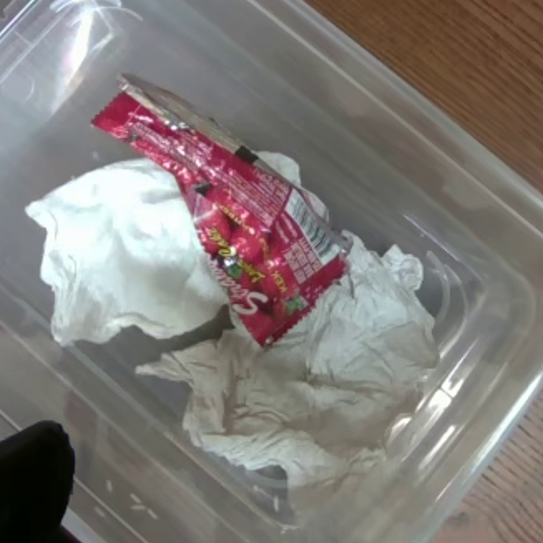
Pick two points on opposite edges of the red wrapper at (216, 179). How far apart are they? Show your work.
Physical size ≈ 12.5 cm
Edge pixels: (146, 85), (312, 307)
Size in pixels = sqrt((312 - 146)^2 + (307 - 85)^2) = 277 px
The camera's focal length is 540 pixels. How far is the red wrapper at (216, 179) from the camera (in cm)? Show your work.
Depth = focal length * physical size / size in pixels = 540 * 12.5 / 277 = 24.4 cm
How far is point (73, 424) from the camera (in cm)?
28.0
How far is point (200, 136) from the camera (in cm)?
23.9
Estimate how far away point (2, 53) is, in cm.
29.7
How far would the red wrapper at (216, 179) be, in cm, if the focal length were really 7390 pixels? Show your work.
Depth = focal length * physical size / size in pixels = 7390 * 12.5 / 277 = 333.5 cm
